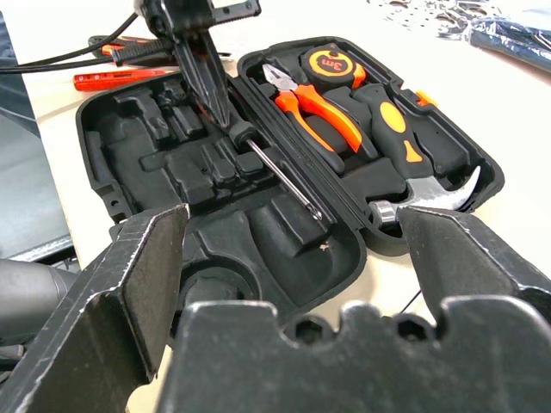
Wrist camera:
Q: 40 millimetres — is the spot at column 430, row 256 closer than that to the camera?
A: No.
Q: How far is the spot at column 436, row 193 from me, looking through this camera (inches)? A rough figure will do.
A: 10 inches.
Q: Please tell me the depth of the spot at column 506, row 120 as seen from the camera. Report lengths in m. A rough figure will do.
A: 0.34 metres.
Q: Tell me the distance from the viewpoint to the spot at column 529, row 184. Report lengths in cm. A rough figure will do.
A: 29 centimetres.
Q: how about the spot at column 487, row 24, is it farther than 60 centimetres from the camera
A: No.
